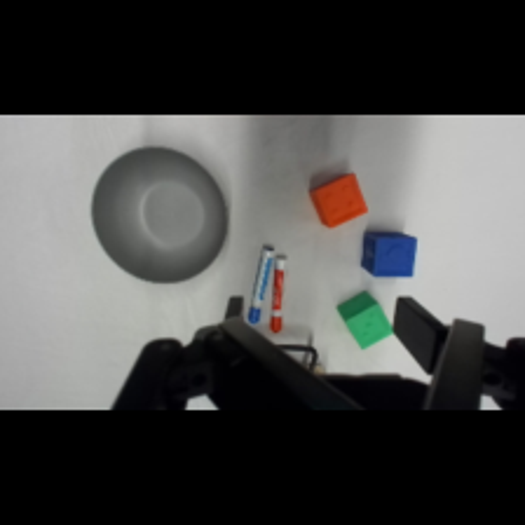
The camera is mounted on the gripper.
Would the centre of the photo get closer to the green cube @ 364,319 if the green cube @ 364,319 were nudged slightly leftward?
Options: no | yes
yes

Rotating the image by a half turn, which half holds the blue cube @ 387,251, right or left?
Options: right | left
left

If paint floods the photo upward from the bottom, does the green cube @ 364,319 stay clear of it longer than the orange-red cube @ 338,200?
Options: no | yes
no

